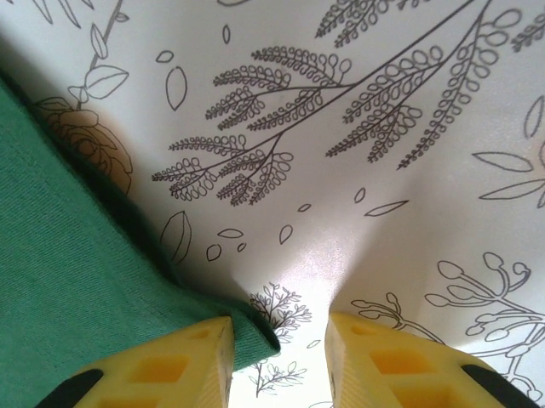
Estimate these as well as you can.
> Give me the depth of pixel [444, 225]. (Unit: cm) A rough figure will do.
roughly 7 centimetres
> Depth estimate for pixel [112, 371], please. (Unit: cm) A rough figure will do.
roughly 6 centimetres
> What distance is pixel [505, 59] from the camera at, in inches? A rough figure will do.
roughly 2 inches
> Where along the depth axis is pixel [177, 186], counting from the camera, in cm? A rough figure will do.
roughly 8 centimetres
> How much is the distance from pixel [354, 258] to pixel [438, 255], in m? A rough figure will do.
roughly 0.02 metres
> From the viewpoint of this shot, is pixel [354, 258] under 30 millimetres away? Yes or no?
no
